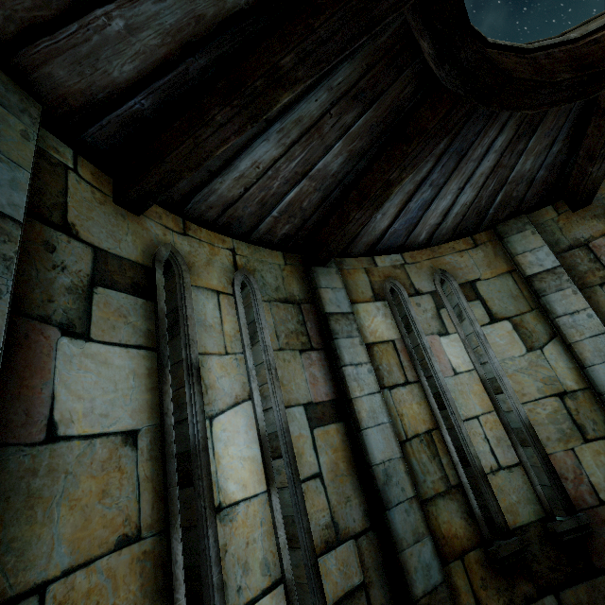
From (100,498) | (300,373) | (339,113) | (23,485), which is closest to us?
(23,485)

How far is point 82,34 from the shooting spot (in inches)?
70.1

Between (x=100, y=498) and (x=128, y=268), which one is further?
(x=128, y=268)

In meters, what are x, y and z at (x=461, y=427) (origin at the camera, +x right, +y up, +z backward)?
(2.08, -1.64, -3.95)

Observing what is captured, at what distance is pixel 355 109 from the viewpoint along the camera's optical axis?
262cm

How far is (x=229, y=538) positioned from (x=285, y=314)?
7.30 feet

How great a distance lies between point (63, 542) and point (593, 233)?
6742 mm

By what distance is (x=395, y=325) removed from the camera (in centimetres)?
452

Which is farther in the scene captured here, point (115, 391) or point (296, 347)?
point (296, 347)

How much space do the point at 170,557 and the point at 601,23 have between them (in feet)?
17.2

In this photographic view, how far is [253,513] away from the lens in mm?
2393

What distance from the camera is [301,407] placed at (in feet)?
10.6

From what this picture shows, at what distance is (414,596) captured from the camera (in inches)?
111

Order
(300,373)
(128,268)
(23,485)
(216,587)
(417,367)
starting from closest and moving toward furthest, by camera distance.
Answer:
1. (23,485)
2. (216,587)
3. (128,268)
4. (300,373)
5. (417,367)

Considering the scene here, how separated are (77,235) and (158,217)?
940 mm

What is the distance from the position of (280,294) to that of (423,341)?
88.2 inches

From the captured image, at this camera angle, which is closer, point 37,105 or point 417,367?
point 37,105

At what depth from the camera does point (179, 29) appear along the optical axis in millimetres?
1867

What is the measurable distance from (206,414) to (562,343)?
16.1ft

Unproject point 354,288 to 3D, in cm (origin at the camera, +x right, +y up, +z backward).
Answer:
(80, 21, -462)

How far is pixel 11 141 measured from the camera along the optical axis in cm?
174

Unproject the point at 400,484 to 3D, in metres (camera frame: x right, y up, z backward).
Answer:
(1.06, -1.98, -3.29)

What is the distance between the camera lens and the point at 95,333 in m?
1.96
